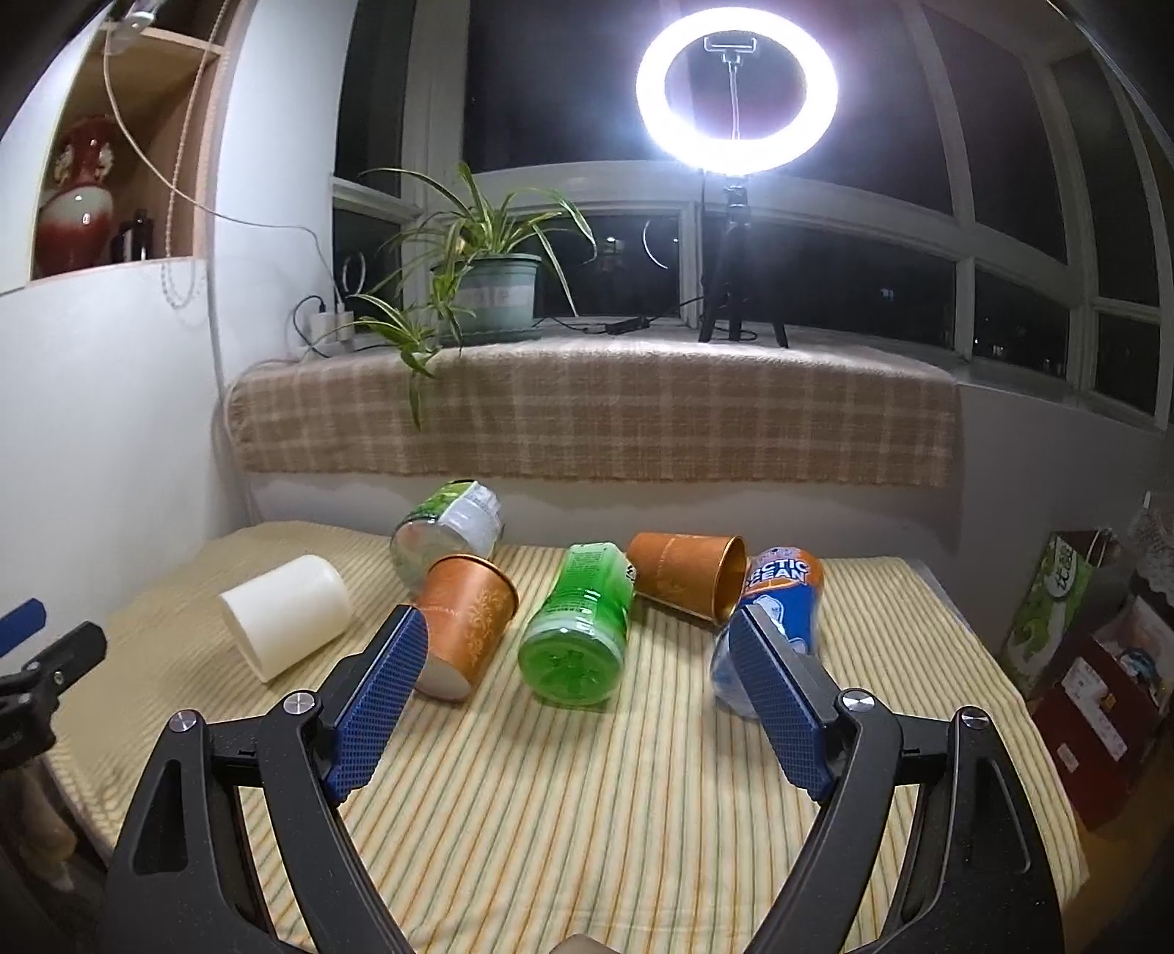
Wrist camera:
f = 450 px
Q: What's the minimum gripper opening that fits around the green bottle?
A: Around 2.2 inches across.
Q: Tell me how far it is between the orange cup located at <467, 601> and the green bottle located at <572, 647>.
A: It comes to 3.0 inches.
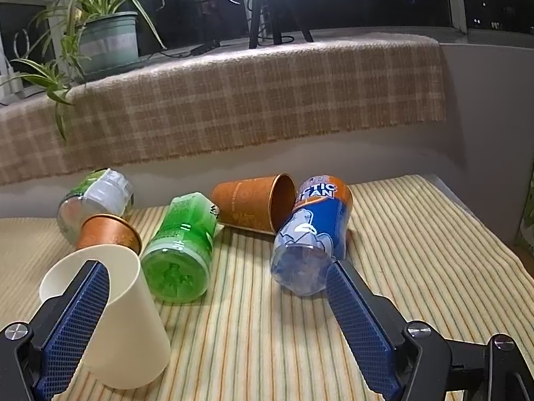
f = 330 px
Q: Tell me how far it is between the green bottle located at <177, 255> and the white cup located at <127, 351>.
A: It comes to 3.9 inches.
